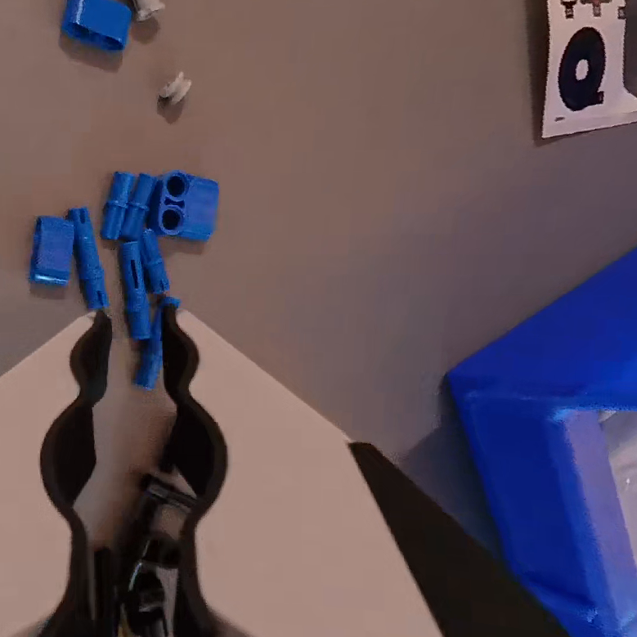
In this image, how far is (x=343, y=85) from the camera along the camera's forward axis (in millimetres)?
197

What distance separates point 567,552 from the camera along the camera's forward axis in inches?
7.53

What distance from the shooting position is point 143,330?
0.517ft

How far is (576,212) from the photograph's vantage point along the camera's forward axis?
257 millimetres

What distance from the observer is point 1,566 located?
0.216ft

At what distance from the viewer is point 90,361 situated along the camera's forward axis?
0.367 feet

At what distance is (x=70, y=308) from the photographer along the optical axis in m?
0.151

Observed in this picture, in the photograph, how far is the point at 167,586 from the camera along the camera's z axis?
168 millimetres
